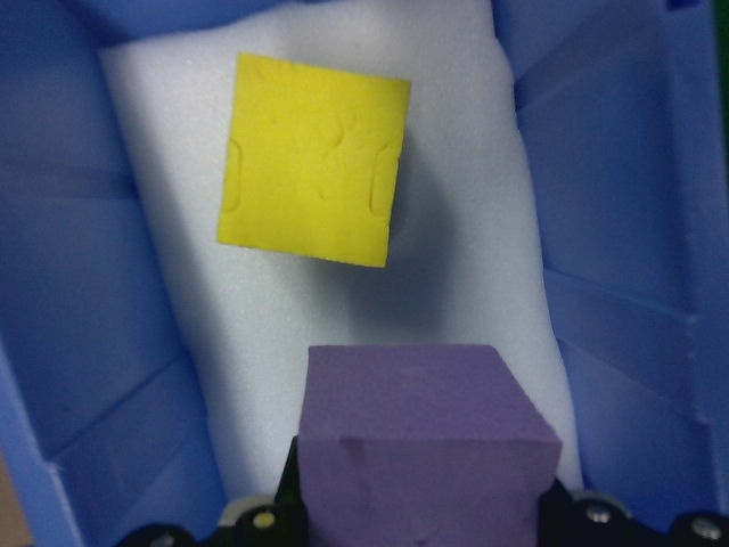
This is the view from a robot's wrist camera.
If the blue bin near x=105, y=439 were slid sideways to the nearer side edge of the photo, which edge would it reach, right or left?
Left.
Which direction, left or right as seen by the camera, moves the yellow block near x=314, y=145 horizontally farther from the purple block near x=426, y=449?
Left.
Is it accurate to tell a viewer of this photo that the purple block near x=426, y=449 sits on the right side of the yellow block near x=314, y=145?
Yes.
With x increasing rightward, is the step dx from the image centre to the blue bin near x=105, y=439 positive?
No.
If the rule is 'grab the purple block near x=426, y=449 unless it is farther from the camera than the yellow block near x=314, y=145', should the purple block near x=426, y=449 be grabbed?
Yes.
